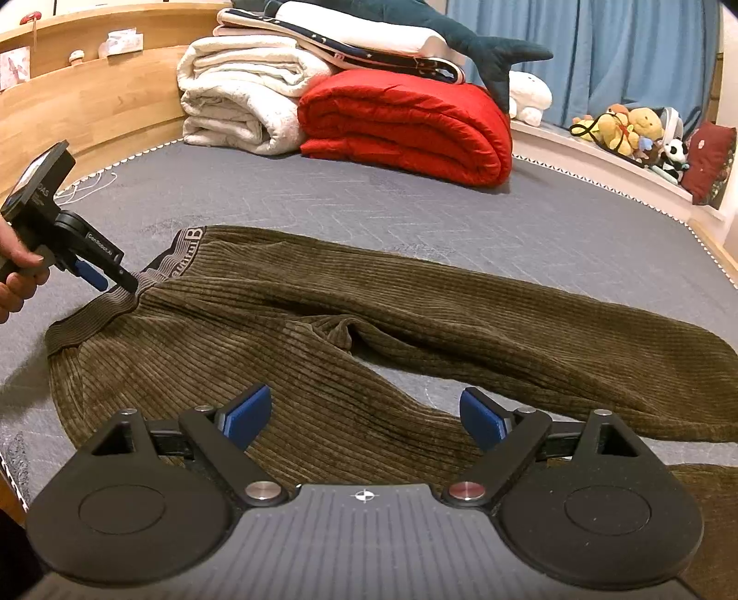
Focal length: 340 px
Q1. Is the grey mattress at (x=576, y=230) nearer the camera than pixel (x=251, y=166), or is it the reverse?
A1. grey mattress at (x=576, y=230)

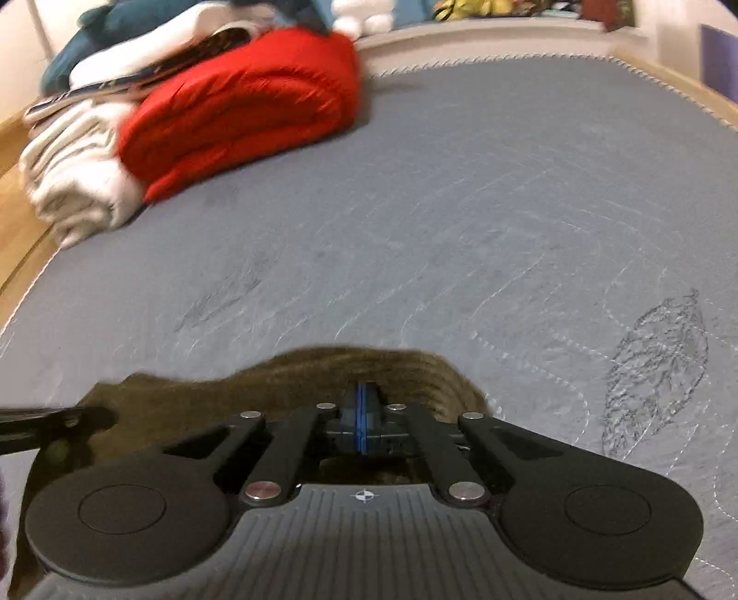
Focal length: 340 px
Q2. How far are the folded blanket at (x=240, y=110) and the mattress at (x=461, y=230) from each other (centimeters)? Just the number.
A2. 52.3

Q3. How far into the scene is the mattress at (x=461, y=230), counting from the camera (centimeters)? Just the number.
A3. 32.7

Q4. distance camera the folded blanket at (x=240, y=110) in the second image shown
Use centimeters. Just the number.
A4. 56.6

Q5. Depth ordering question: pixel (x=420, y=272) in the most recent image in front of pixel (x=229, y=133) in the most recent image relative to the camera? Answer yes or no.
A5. Yes.

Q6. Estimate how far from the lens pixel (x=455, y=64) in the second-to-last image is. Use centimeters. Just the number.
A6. 76.2

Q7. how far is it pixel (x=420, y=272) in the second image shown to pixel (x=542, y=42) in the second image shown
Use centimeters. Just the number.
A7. 108.9

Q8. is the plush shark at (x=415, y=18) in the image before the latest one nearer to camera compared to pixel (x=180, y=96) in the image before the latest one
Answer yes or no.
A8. Yes.

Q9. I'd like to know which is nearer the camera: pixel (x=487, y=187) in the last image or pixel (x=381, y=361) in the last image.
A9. pixel (x=381, y=361) in the last image

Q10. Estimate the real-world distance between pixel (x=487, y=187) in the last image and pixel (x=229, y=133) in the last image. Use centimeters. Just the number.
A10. 54.8

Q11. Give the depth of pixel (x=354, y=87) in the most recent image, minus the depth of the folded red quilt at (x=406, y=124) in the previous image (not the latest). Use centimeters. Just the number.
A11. -17.6

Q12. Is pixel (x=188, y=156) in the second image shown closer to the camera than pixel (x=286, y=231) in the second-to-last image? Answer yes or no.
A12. No.

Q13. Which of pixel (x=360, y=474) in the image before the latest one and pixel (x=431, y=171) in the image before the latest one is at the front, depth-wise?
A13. pixel (x=360, y=474) in the image before the latest one

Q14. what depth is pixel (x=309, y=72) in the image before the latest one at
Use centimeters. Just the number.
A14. 82.9

